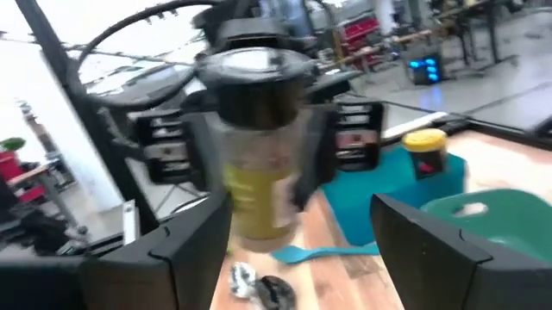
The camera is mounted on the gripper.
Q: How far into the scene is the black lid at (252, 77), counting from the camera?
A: 104 millimeters
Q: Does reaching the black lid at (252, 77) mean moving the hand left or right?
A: left
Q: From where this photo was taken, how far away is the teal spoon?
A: 405 millimeters
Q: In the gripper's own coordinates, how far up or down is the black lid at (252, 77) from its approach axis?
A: 47 millimeters up
